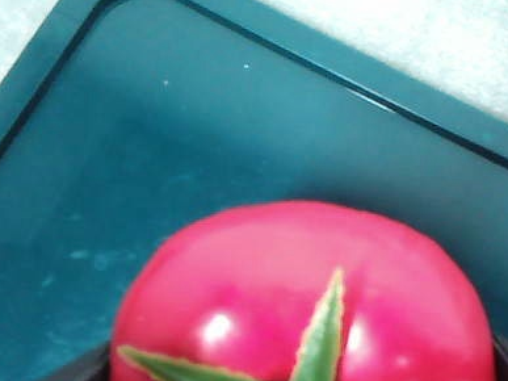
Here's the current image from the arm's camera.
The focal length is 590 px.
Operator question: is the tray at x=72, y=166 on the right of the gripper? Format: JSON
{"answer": false}
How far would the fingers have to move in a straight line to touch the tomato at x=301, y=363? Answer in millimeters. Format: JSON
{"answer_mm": 33}
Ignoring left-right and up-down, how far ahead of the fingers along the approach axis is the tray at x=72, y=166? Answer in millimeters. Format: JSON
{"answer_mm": 68}
